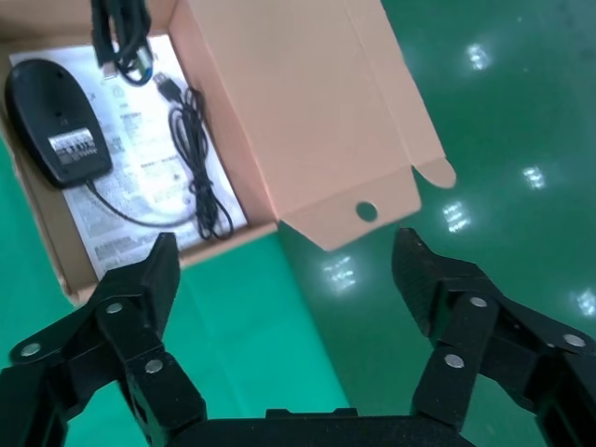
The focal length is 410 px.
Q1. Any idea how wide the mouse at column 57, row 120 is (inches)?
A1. 2.4 in

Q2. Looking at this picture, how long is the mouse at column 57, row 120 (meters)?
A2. 0.106 m

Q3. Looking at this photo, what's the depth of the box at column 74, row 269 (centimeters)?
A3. 33.5 cm

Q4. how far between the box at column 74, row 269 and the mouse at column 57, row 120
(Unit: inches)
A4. 4.8 in

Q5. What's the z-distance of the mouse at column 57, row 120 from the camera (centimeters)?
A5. 32.6 cm

